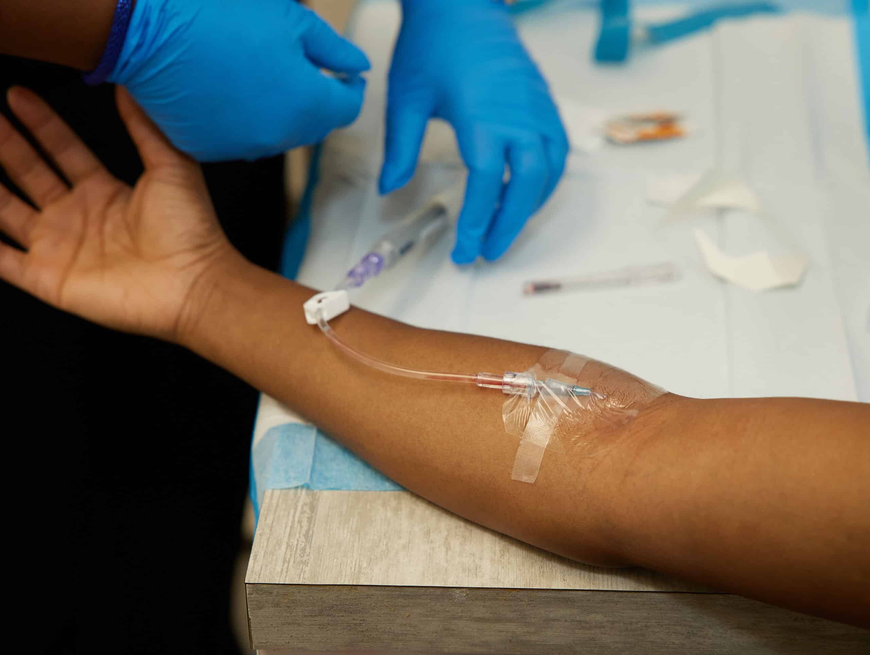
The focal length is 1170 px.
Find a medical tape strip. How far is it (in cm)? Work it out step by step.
Position in the image: (543, 410)
Opposite edges: (519, 480), (564, 351)
Size in the image = √((564 - 519)² + (480 - 351)²) = 137 px
Real size ≈ 6.7 cm
Depth = focal length × real size / size in the image = 1170 × 6.7 / 137 = 57.2 cm
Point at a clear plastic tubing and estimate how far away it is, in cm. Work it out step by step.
Position in the image: (479, 379)
Opposite edges: (320, 330), (597, 395)
Size in the image = √((597 - 320)² + (395 - 330)²) = 285 px
Real size ≈ 14.4 cm
Depth = focal length × real size / size in the image = 1170 × 14.4 / 285 = 59.1 cm
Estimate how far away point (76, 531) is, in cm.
80.8
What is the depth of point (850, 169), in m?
0.772
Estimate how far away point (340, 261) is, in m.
0.741
